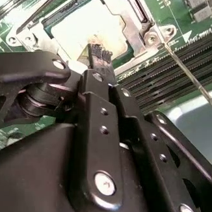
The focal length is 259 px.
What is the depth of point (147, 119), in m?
0.13
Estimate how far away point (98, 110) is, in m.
0.10
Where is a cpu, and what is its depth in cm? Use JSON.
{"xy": [83, 25], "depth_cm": 17.1}
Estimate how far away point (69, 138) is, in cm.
8.8
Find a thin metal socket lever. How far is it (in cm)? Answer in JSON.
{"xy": [194, 78], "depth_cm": 14.9}
